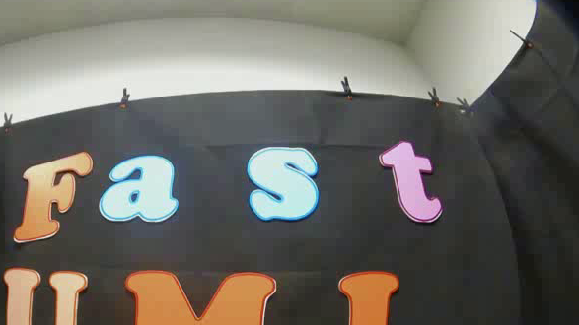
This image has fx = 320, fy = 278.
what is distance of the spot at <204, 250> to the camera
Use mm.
732 mm
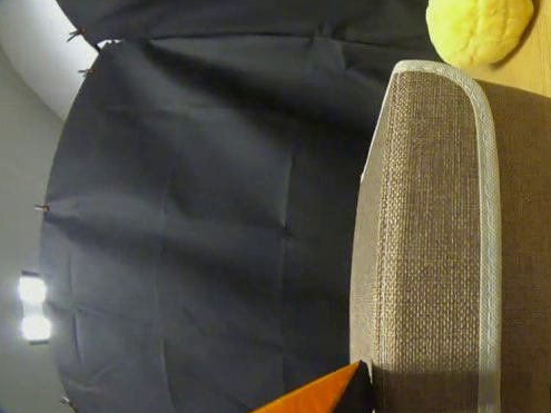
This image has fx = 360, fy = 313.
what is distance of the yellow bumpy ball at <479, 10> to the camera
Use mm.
302 mm
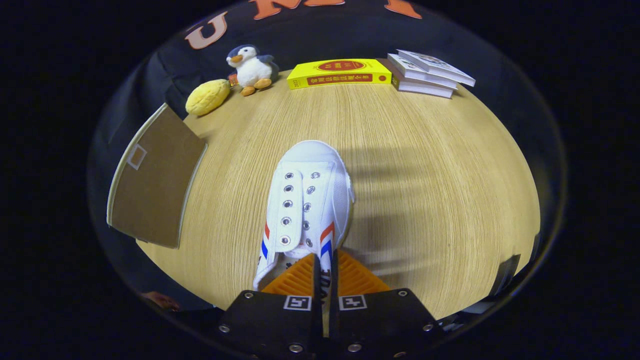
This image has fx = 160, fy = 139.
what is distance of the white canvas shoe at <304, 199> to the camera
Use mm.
151 mm
